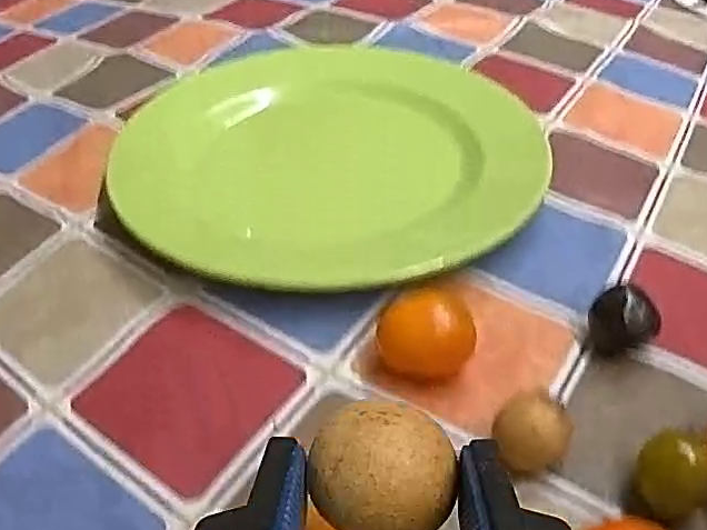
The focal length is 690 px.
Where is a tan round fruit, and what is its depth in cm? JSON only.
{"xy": [381, 476], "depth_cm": 11.2}
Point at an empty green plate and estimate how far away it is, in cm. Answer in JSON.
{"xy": [329, 170], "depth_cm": 34.0}
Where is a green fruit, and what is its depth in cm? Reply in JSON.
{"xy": [676, 472], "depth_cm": 19.5}
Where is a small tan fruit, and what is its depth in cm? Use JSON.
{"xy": [531, 428], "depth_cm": 20.6}
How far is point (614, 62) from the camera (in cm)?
46.9
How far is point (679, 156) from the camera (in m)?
0.372
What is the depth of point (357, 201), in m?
0.320
